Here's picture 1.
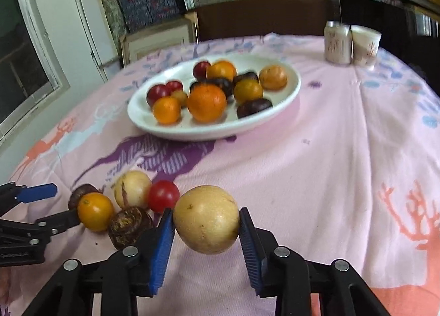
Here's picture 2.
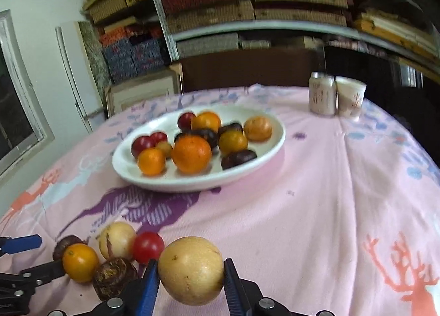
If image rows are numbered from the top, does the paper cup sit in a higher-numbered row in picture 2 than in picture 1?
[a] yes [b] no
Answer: a
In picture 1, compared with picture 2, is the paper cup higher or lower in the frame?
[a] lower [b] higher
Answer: b
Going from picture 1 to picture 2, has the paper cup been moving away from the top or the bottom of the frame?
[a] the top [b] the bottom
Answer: a
